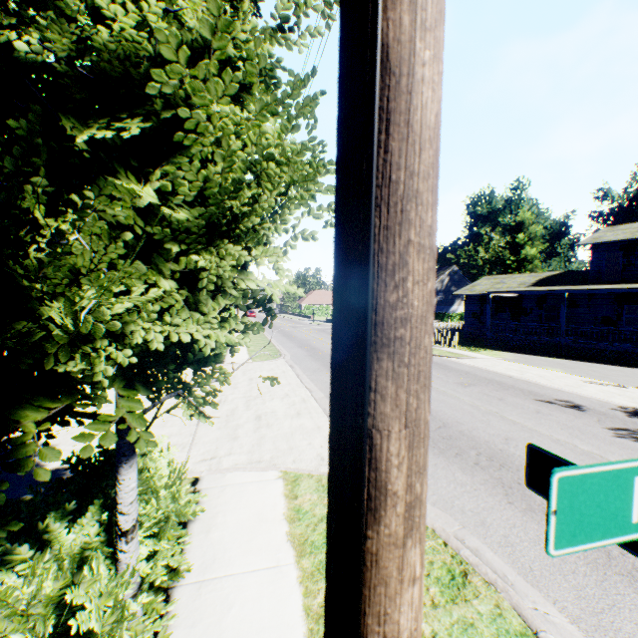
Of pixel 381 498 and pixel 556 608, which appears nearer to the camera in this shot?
pixel 381 498

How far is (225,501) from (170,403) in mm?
5543

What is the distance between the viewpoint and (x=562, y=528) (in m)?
0.66

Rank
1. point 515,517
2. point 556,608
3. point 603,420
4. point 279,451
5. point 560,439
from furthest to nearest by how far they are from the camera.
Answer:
point 603,420, point 560,439, point 279,451, point 515,517, point 556,608

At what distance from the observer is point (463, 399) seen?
10297 millimetres

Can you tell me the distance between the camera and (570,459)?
626cm

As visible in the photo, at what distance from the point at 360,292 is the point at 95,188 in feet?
4.12

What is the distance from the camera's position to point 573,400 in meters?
10.4

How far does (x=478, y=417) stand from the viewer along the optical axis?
859cm

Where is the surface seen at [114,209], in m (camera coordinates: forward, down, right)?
(1.33, -0.46, -0.86)

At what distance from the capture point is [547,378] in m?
13.5

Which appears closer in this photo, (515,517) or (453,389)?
(515,517)

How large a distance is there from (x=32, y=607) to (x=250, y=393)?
8220mm

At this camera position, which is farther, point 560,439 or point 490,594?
point 560,439

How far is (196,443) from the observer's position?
21.7 feet

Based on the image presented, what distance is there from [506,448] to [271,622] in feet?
19.1

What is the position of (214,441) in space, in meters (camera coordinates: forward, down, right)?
(6.70, 2.57, -2.19)

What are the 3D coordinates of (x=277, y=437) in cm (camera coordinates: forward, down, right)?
(687, 254, -89)

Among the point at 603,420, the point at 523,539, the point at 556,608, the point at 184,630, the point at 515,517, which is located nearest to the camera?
the point at 184,630

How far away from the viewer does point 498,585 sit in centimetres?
325

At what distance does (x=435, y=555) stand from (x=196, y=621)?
8.31 feet

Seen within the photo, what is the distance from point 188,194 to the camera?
171 centimetres

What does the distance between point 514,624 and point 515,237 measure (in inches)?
1919
